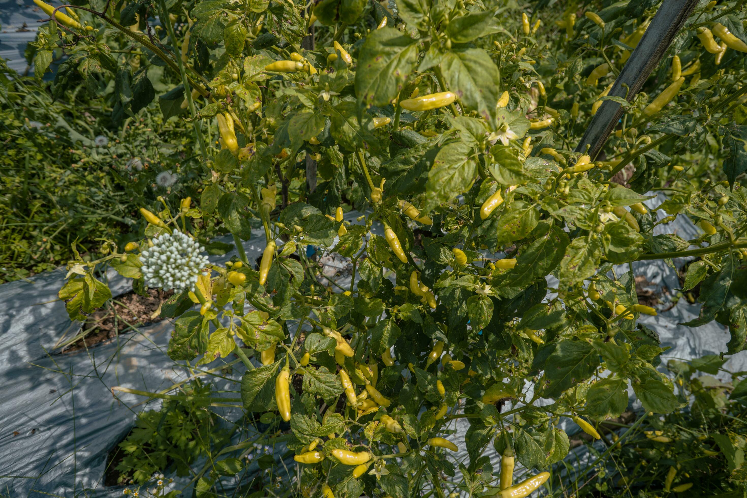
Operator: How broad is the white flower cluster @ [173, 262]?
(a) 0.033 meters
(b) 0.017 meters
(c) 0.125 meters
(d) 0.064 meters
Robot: (d) 0.064 meters
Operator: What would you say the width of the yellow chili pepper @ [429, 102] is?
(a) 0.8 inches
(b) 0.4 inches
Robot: (b) 0.4 inches
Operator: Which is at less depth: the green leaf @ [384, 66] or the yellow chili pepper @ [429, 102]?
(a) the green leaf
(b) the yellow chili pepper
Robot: (a) the green leaf
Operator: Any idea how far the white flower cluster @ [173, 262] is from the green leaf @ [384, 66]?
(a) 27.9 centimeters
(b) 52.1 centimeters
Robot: (a) 27.9 centimeters
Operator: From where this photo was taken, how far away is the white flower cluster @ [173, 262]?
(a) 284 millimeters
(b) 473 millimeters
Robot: (b) 473 millimeters
